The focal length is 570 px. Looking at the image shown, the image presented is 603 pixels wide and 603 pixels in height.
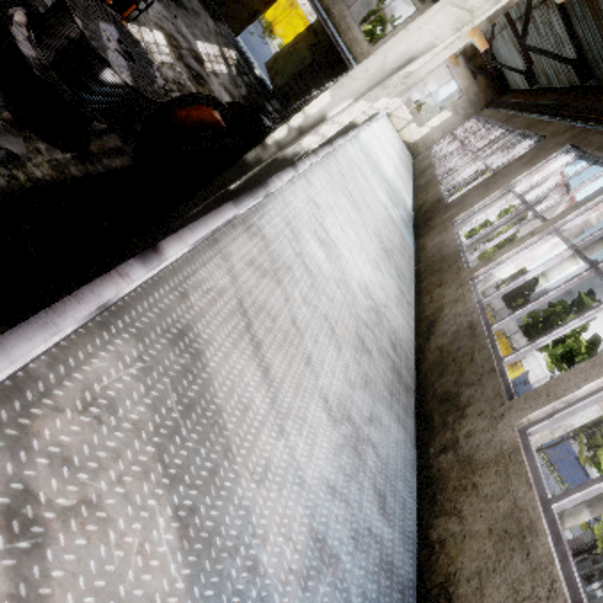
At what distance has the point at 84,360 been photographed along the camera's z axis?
2.28 meters

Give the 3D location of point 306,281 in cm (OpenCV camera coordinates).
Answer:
(7, -14, 497)

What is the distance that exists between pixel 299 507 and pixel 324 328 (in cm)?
204

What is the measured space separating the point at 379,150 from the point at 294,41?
17031 millimetres

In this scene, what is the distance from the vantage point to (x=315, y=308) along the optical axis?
4.78 metres

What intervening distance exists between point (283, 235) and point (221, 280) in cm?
161

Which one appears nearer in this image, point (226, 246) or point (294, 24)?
point (226, 246)

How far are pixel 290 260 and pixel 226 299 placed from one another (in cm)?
147

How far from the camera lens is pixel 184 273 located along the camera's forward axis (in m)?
3.31

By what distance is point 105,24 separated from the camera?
11297 millimetres

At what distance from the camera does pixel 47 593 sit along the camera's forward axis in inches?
62.5

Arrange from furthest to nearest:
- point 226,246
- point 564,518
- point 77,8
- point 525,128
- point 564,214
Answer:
1. point 525,128
2. point 77,8
3. point 564,518
4. point 564,214
5. point 226,246

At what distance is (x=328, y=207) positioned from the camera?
23.7 ft

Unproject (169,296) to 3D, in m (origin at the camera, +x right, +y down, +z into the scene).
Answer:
(-0.65, -0.01, 3.05)

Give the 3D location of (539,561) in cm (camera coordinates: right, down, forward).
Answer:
(135, 146, 289)

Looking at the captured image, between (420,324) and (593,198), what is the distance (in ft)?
9.38

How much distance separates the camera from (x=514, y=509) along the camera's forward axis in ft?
11.1

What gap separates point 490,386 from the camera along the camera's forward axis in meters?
4.97

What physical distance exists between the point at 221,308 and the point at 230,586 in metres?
1.67

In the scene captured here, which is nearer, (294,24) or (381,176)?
(381,176)

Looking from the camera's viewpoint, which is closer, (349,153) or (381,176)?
(349,153)

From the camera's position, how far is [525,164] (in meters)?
11.9

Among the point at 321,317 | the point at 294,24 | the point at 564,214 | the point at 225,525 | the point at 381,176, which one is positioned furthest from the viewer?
the point at 294,24
